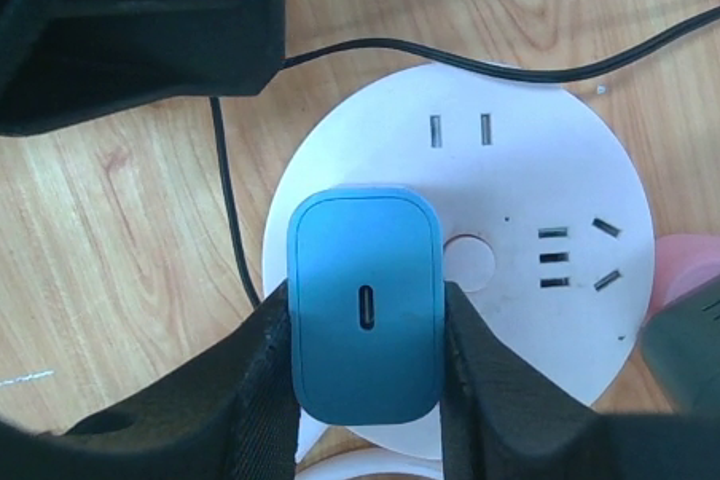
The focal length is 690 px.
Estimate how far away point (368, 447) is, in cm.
19.7
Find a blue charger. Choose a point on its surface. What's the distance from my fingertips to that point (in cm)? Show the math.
Where the fingertips would meet: at (373, 295), depth ~ 14.9 cm
Blue charger: at (363, 240), depth ~ 12.0 cm
Forward = object depth - fingertip depth = 12.0 - 14.9 = -2.9 cm
Right of the fingertips ~ -0.1 cm
Down from the fingertips ~ -1.3 cm
Straight-line distance = sqrt(forward**2 + right**2 + down**2) = sqrt((-2.9)**2 + (-0.1)**2 + (-1.3)**2) = 3.2 cm
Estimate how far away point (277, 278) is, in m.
0.171
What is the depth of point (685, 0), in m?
0.206
